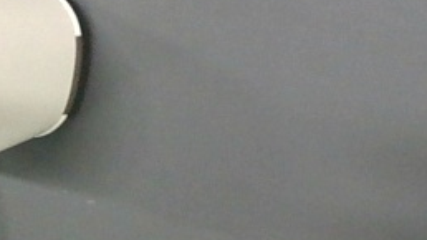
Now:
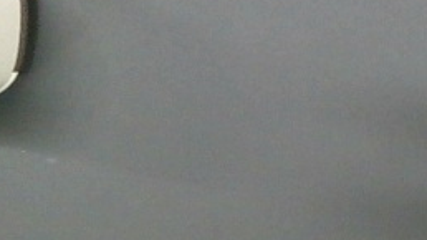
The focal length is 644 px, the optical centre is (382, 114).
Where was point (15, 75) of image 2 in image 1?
[64, 117]
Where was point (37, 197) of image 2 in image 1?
[73, 237]
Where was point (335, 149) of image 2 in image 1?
[369, 208]
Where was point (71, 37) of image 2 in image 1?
[121, 83]
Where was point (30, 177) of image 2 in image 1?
[69, 217]
